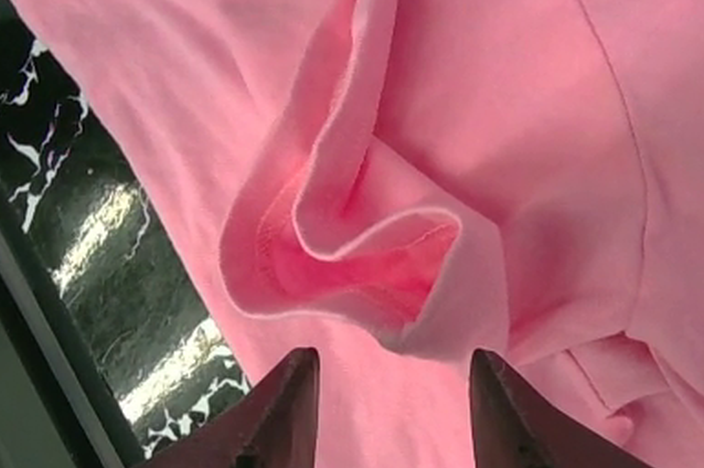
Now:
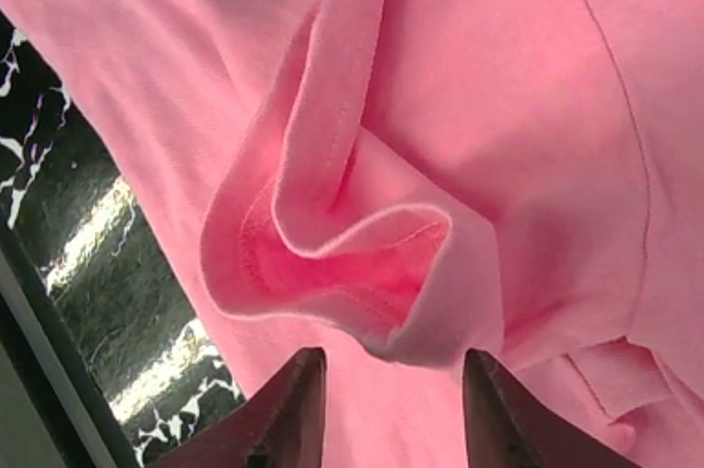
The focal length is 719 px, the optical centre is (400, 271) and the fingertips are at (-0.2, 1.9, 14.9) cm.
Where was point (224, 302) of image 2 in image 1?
[242, 302]
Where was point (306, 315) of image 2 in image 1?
[322, 312]
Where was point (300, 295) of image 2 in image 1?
[316, 294]
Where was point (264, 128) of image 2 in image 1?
[280, 137]
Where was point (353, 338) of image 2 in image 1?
[367, 333]
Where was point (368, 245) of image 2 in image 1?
[381, 247]
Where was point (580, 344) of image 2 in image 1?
[581, 339]
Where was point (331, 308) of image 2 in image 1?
[346, 306]
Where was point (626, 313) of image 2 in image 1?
[625, 309]
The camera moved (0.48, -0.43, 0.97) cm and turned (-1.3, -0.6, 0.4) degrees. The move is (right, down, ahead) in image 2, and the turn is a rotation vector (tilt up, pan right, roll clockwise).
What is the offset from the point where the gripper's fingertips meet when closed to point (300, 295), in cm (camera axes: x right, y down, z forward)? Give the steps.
Match in image 1: (316, 294)
Lens distortion: small
Without the rotation = (316, 294) rotated by (1.3, 0.6, -0.4) degrees = (324, 278)
Parallax in x = 324 - 300 = 24 px
Pixels from centre = 324 - 400 = -76 px
Depth = (focal length * move right - pixels from centre * move ahead) / parallax = (719 * 0.48 - (-76) * 0.97) / 24 = (345.12 - (-73.72)) / 24 = 418.84 / 24 = 17.5 cm
Right of the camera = (x - centre x) * depth / focal length = (300 - 400) * 17.5 / 719 = -2.4 cm
Down from the camera = (y - centre y) * depth / focal length = (295 - 271) * 17.5 / 719 = 0.6 cm
Offset = (right, down, depth) - fingertips = (-2.4, 0.6, 17.5) - (-0.2, 1.9, 14.9) = (-2.2, -1.3, 2.6) cm
Between the fingers? no
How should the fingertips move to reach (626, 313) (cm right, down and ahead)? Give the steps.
Match in image 1: (625, 309)
Lens distortion: small
Without the rotation = (625, 309) rotated by (1.3, 0.6, -0.4) degrees = (633, 291)
Parallax in y = 291 - 313 = -22 px
Pixels from centre = 291 - 271 = 20 px
Depth = (focal length * move down - pixels from centre * move ahead) / parallax = (719 * (-0.43) - 20 * 0.97) / (-22) = (-309.17 - 19.4) / (-22) = -328.57 / (-22) = 14.9 cm
Right of the camera = (x - centre x) * depth / focal length = (626 - 400) * 14.9 / 719 = 4.7 cm
Down from the camera = (y - centre y) * depth / focal length = (313 - 271) * 14.9 / 719 = 0.9 cm
Offset = (right, down, depth) - fingertips = (4.7, 0.9, 14.9) - (-0.2, 1.9, 14.9) = (4.9, -1.0, 0.0) cm
Between the fingers? maybe
